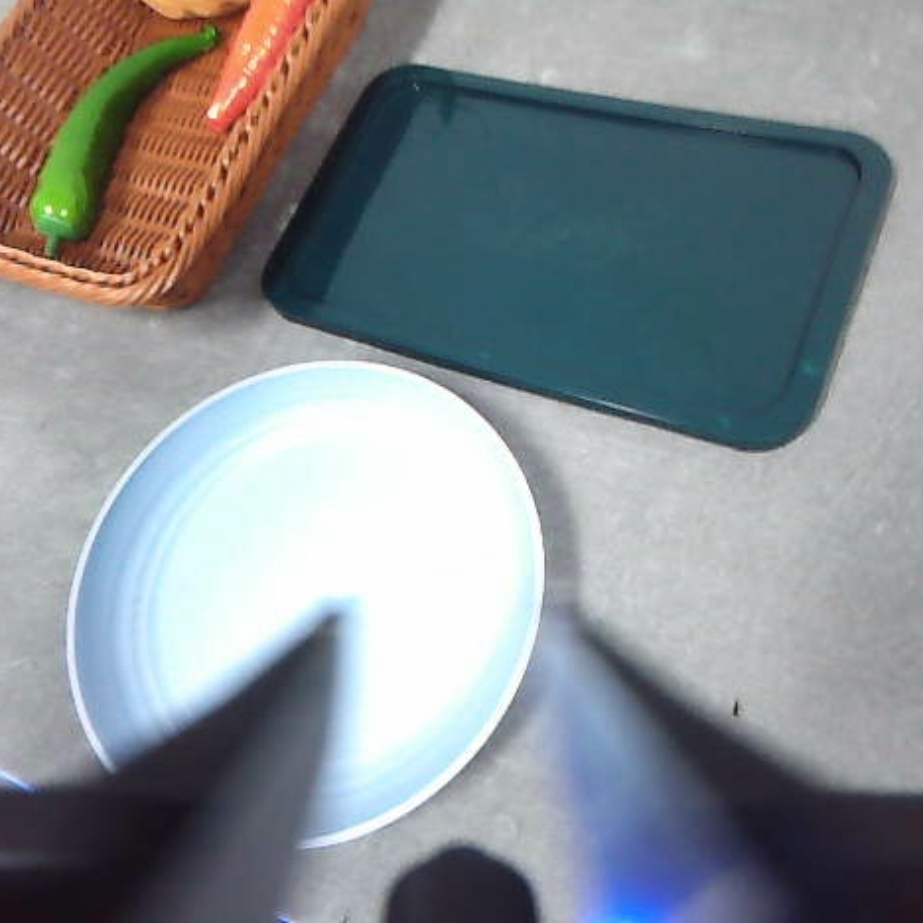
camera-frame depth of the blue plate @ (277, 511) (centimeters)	39.5
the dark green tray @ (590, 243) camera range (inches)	16.2
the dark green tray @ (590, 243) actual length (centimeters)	27.1
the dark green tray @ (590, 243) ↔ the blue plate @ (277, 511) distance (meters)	0.189
